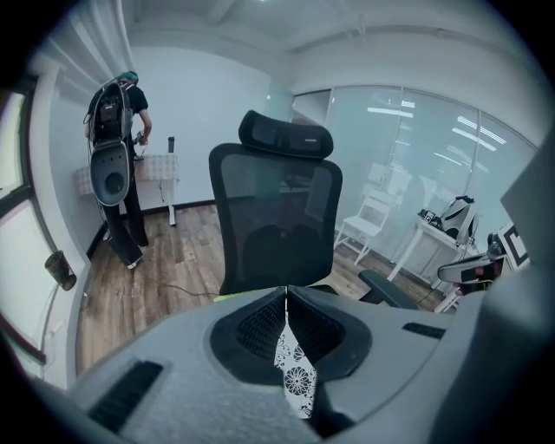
What is the depth value of point (381, 178)? Roughly is fine. Use a full sentence. -> The z-distance from the camera to point (381, 178) is 1423 millimeters.
Guess how far point (358, 133) is from the lens. Roughly is fine. Use a full sentence. -> In camera coordinates, point (358, 133) has a depth of 1495 millimeters.
Work out how far point (241, 302) is from the camera's viewpoint. Roughly is fine. Use a full sentence. -> From where the picture was taken, point (241, 302) is about 79 millimeters away.
the depth at point (314, 220)? Roughly is fine. Use a full sentence. -> Point (314, 220) appears at a camera distance of 496 millimeters.
is point (218, 238) further away than 2200 millimeters from cam -> No
Estimate how far from the lens point (237, 280) is. Roughly is fine. Use a full sentence. -> The distance between the lens and point (237, 280) is 408 millimeters.
I'd like the distance from the camera to point (327, 233). Roughly is fine. Use a full sentence. -> The scene depth at point (327, 233) is 524 millimeters.
distance point (237, 280) and point (314, 220)
Roughly is fine. Use a full sentence. -> Point (314, 220) lies at a distance from point (237, 280) of about 353 millimeters.
